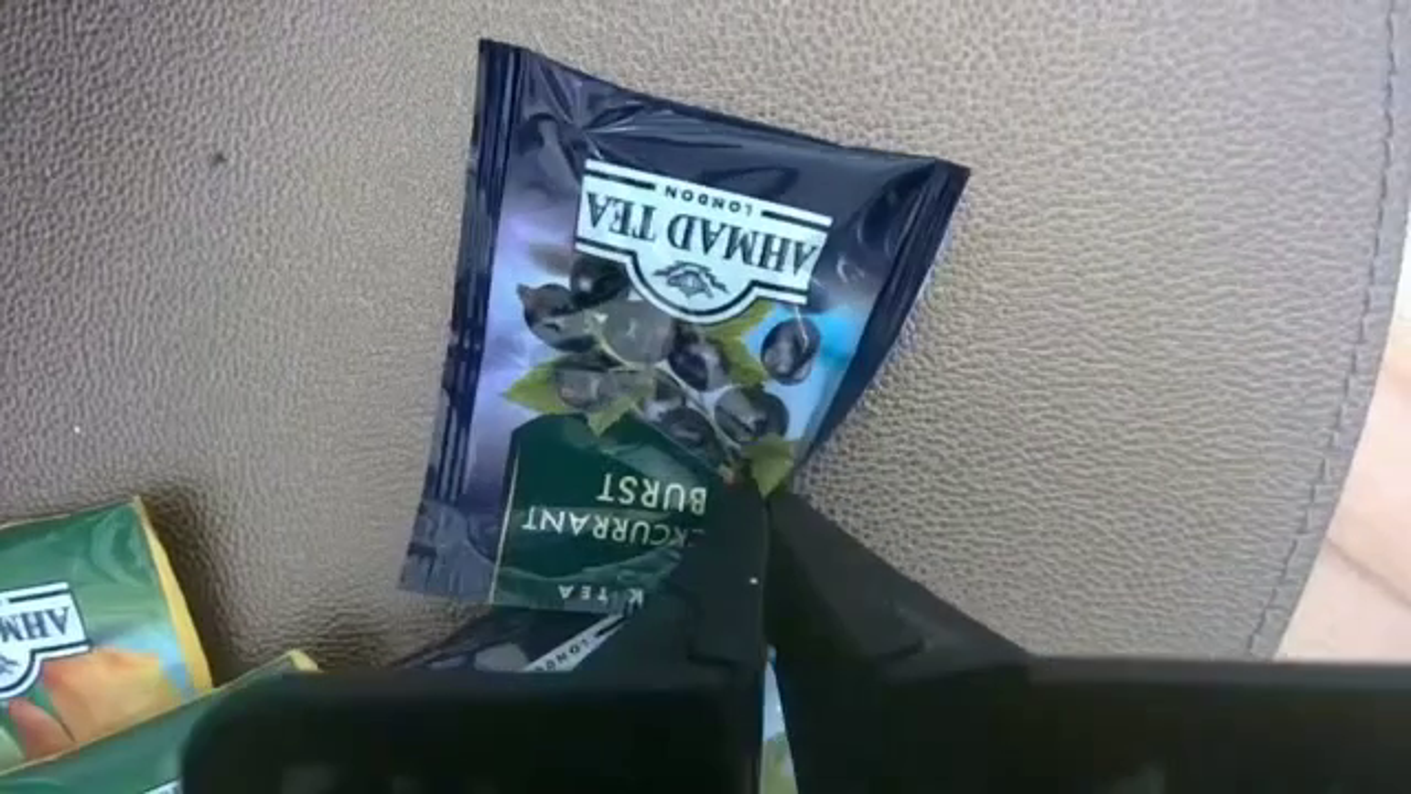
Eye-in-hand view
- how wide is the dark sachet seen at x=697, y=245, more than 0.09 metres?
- No
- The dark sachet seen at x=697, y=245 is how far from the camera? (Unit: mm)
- It's about 88 millimetres away.
